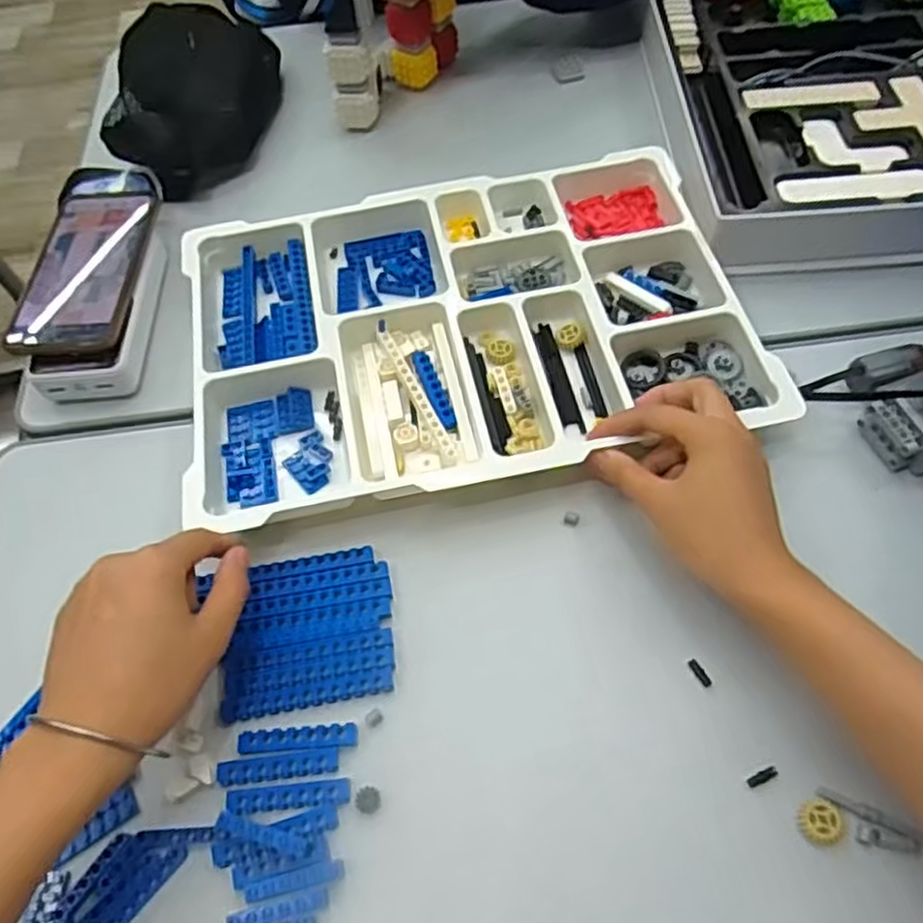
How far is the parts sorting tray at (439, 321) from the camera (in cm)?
52.1
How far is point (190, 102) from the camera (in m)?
0.622
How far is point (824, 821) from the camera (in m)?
0.368
